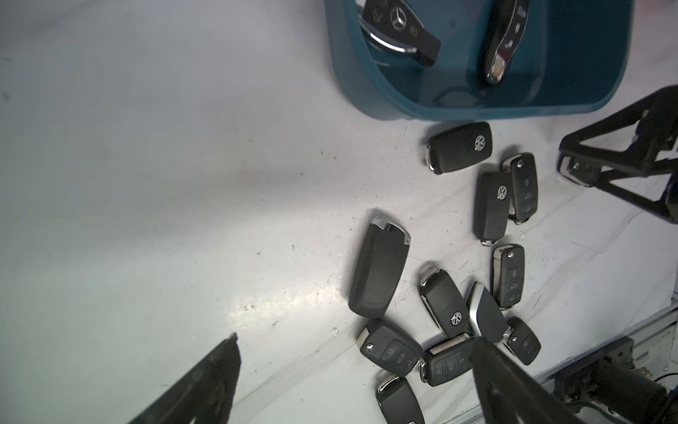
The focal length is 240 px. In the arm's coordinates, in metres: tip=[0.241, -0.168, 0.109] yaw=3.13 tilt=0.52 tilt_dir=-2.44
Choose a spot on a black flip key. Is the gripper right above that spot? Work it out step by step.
Black flip key: pixel (519, 165)
Spot straight below the gripper: (295, 266)
Offset right in the image ≈ 0.221 m
Offset up in the image ≈ 0.073 m
Image right, in the arm's axes = (cos(yaw), sin(yaw)) = (cos(3.13), sin(3.13)) = (-1.000, 0.012)
Image up, in the arm's axes = (-sin(yaw), cos(yaw)) = (-0.012, -1.000)
Move = offset right · image right + offset up · image up = 0.221 · (-1.000, 0.012) + 0.073 · (-0.012, -1.000) = (-0.222, -0.070) m
Target = tip + move = (0.241, -0.168) + (-0.222, -0.070) = (0.019, -0.238) m
Length of the move = √((-0.222)² + (-0.070)²) = 0.233 m
Lined up (within 0.02 m)? 0.233 ≥ 0.02, so no
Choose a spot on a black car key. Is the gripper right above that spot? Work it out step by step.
Black car key: pixel (385, 249)
Spot straight below the gripper: (295, 266)
Offset right in the image ≈ 0.068 m
Offset up in the image ≈ 0.010 m
Image right, in the arm's axes = (cos(yaw), sin(yaw)) = (cos(3.13), sin(3.13)) = (-1.000, 0.012)
Image up, in the arm's axes = (-sin(yaw), cos(yaw)) = (-0.012, -1.000)
Move = offset right · image right + offset up · image up = 0.068 · (-1.000, 0.012) + 0.010 · (-0.012, -1.000) = (-0.068, -0.009) m
Target = tip + move = (0.241, -0.168) + (-0.068, -0.009) = (0.173, -0.177) m
Length of the move = √((-0.068)² + (-0.009)²) = 0.069 m
Lined up (within 0.02 m)? 0.069 ≥ 0.02, so no
